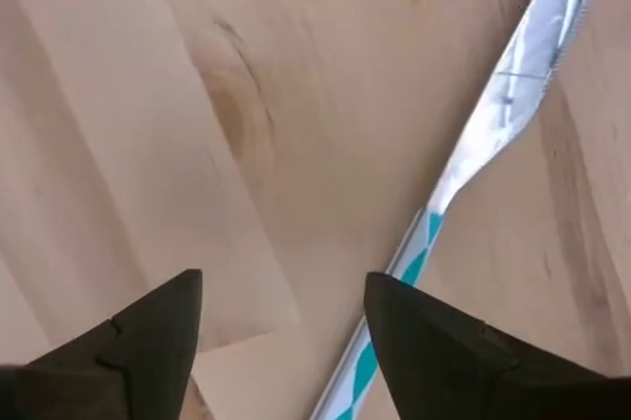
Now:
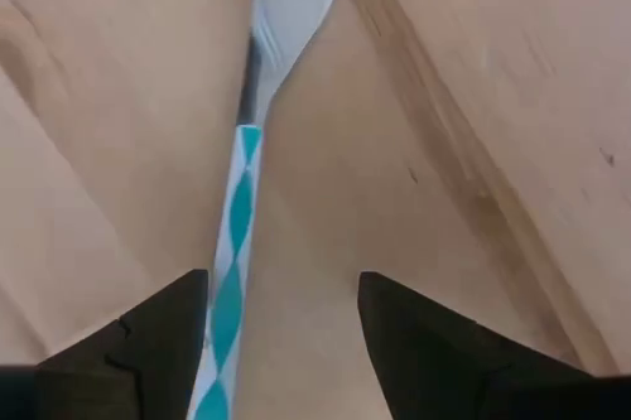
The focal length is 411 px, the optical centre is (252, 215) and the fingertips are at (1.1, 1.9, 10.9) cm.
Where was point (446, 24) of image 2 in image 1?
[609, 161]
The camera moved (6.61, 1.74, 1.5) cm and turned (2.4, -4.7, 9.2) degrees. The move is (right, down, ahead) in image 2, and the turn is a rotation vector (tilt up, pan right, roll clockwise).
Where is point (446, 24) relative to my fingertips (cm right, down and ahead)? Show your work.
Match in image 1: (609, 161)
Lens distortion: small
Without the rotation = (609, 161) rotated by (-2.4, 4.7, -9.2) degrees = (656, 112)
Disparity in x = 656 - 446 = 210 px
Pixels from centre = 656 - 252 = 404 px
Depth = (focal length * move right - pixels from centre * move ahead) / disparity = (411 * 6.61 - 404 * 1.5) / 210 = (2716.71 - 606) / 210 = 2110.71 / 210 = 10.1 cm
Right of the camera = (x - centre x) * depth / focal length = (446 - 252) * 10.1 / 411 = 4.8 cm
Down from the camera = (y - centre y) * depth / focal length = (24 - 215) * 10.1 / 411 = -4.7 cm
From the fingertips = (right, down, depth) - fingertips = (4.8, -4.7, 10.1) - (1.1, 1.9, 10.9) = (3.7, -6.6, -0.8) cm
Is that point where the fingertips would close? no
